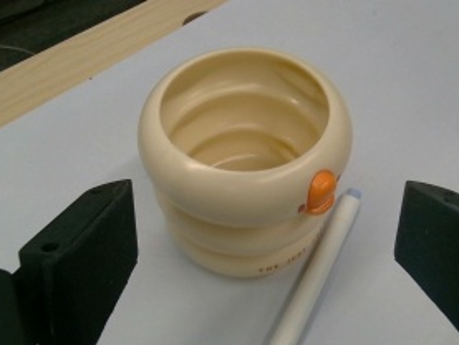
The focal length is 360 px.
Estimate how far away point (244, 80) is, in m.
0.199
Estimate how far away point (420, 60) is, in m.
0.328
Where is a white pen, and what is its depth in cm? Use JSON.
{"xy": [302, 299], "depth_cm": 21.1}
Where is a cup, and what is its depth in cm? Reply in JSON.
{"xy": [247, 156], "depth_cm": 22.6}
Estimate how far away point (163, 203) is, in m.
0.184
